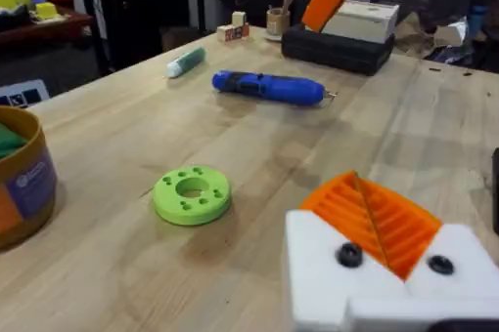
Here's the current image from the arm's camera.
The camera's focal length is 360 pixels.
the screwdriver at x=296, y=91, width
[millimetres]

41 mm

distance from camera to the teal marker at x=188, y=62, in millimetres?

745 mm

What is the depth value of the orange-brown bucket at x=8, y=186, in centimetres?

31.9 cm

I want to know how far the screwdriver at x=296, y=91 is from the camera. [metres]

0.618 m

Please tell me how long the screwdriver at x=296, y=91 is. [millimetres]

234 mm

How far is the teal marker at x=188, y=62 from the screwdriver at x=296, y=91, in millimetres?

267 mm

